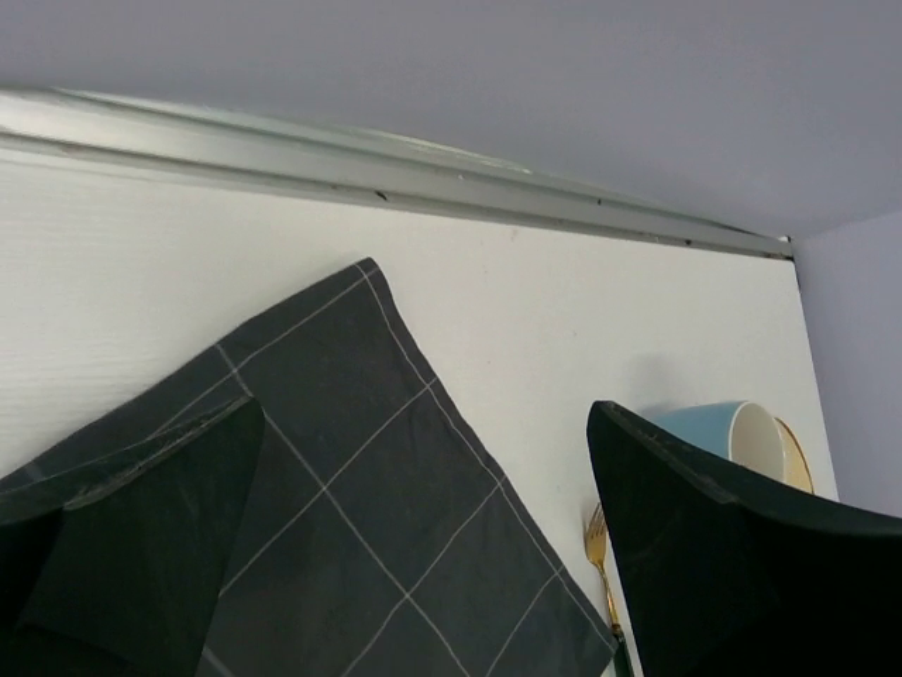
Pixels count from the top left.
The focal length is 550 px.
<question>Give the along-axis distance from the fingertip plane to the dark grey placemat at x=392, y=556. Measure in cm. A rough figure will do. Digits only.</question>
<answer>3</answer>
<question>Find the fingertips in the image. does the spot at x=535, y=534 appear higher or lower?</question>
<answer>lower</answer>
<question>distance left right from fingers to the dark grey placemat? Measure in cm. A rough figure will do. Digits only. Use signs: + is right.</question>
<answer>-3</answer>
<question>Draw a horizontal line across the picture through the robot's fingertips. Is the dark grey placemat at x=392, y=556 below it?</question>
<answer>yes</answer>
